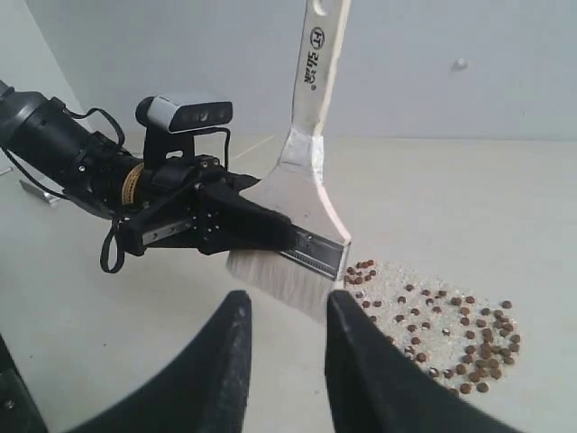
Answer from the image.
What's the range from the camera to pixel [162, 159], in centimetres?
About 35.0 centimetres.
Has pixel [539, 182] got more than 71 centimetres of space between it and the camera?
No.
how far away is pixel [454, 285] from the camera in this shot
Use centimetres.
About 44.7 centimetres.
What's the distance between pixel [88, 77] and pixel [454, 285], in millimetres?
About 1697 millimetres.
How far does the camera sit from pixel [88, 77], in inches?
About 68.7 inches.
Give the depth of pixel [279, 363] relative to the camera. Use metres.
About 0.428 metres.
